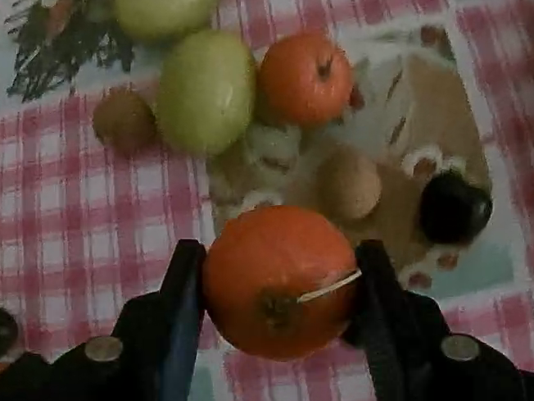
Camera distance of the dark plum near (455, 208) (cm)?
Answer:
The camera is 16.8cm from the dark plum near (455, 208).
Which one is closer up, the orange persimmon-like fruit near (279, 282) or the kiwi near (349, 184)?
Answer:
The orange persimmon-like fruit, I think.
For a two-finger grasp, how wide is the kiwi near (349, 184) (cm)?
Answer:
Around 2.3cm, I'd say.
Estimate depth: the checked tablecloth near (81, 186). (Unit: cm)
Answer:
About 21.9cm.
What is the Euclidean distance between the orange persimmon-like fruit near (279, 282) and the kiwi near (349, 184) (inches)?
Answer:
It comes to 3.2in.
